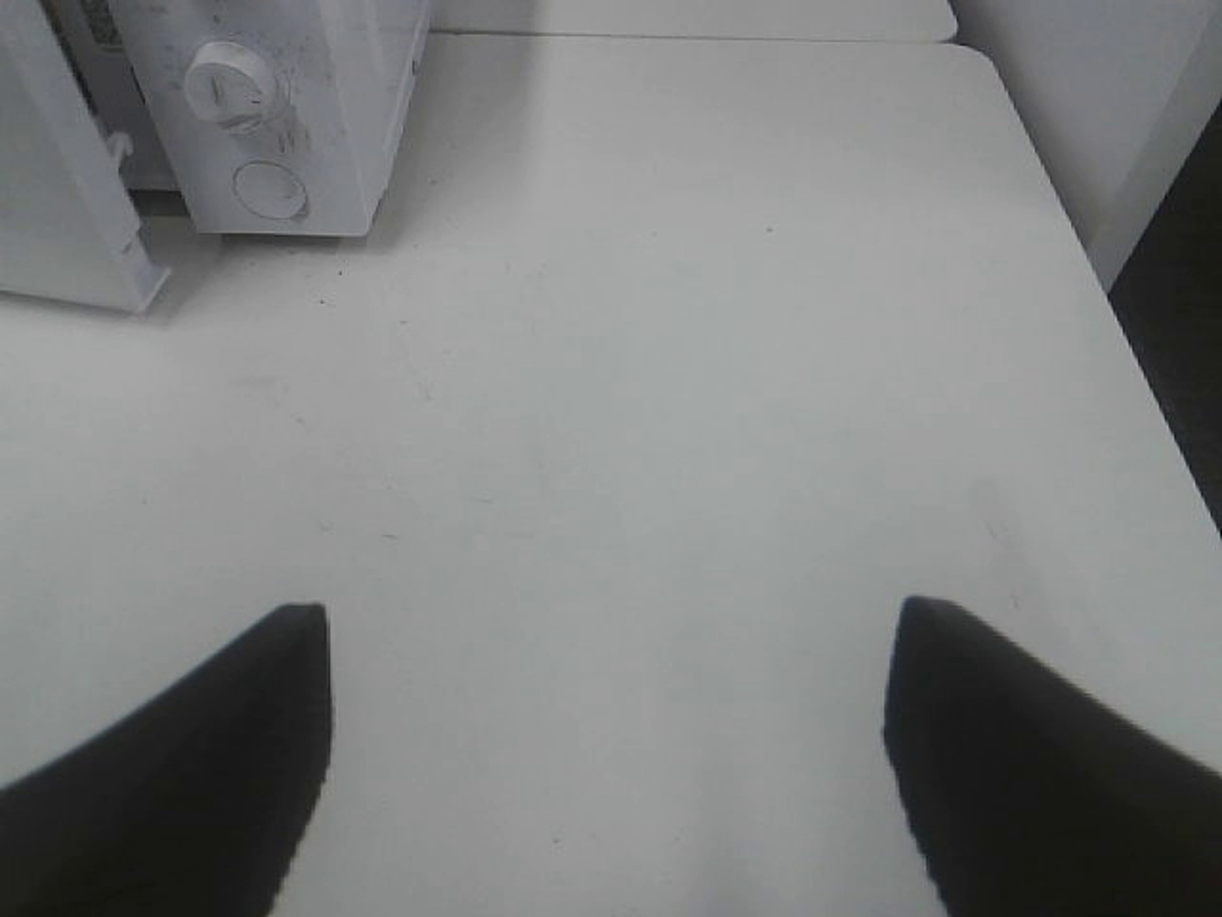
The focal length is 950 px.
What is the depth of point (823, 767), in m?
0.346
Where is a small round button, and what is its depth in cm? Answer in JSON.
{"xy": [231, 86], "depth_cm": 43.1}
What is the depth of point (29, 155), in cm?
41.5
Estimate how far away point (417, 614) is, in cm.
38.5
